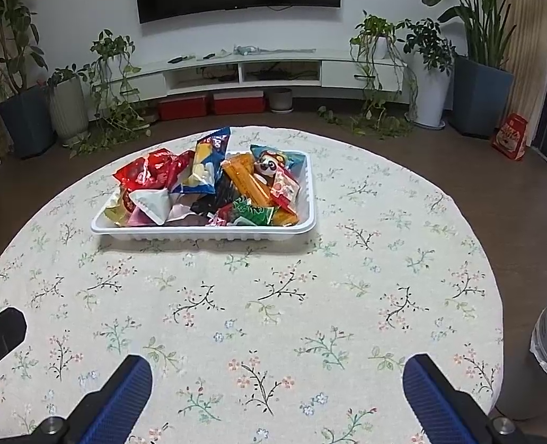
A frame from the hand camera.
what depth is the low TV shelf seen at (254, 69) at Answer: Around 2018 millimeters.
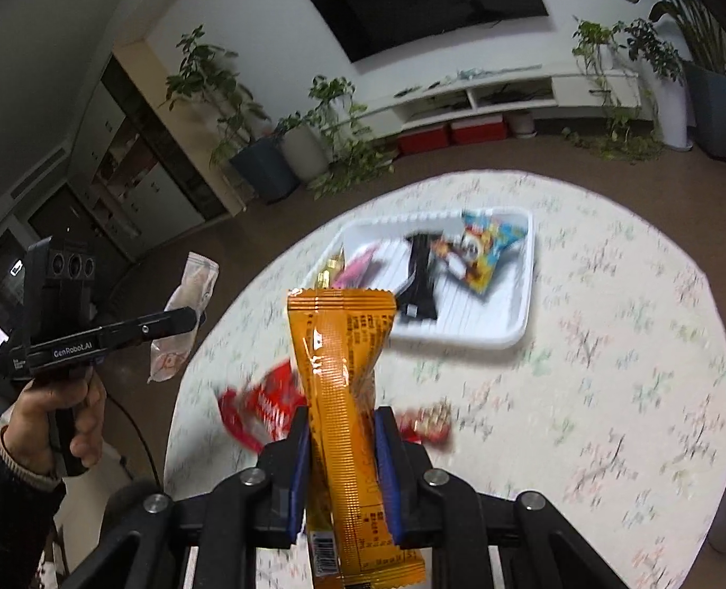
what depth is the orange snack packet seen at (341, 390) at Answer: Around 104 millimeters.
